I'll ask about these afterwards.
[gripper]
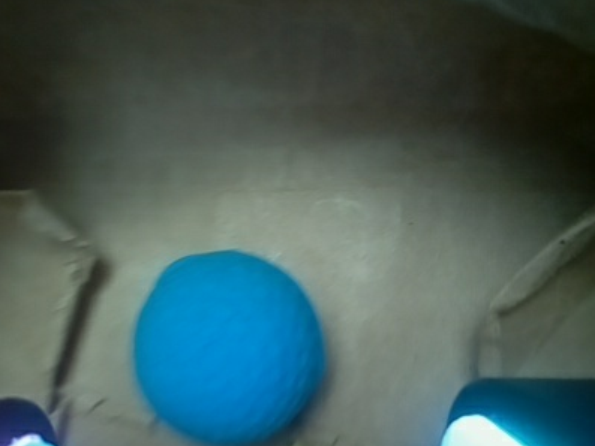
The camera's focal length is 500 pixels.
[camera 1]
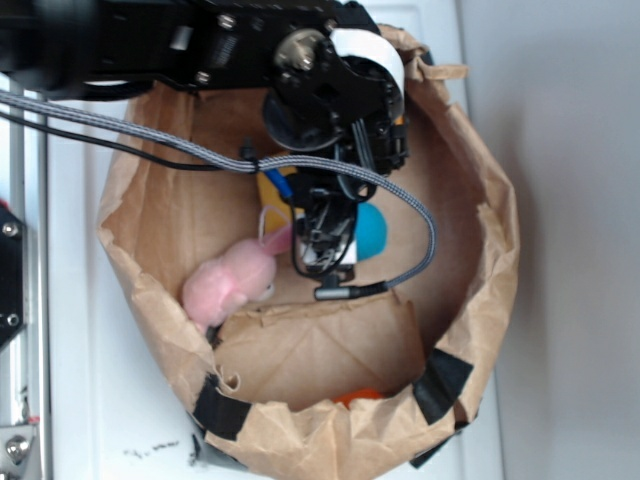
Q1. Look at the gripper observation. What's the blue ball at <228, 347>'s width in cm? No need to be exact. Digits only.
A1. 4

